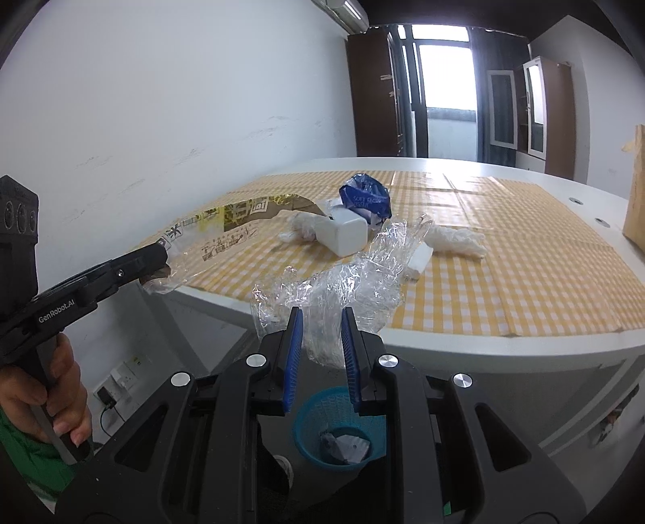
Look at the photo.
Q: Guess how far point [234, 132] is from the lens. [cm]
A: 91
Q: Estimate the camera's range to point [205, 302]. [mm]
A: 307
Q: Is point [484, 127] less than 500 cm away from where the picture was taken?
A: Yes.
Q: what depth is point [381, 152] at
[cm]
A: 236
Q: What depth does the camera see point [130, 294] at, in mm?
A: 584
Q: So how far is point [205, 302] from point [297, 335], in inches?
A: 10
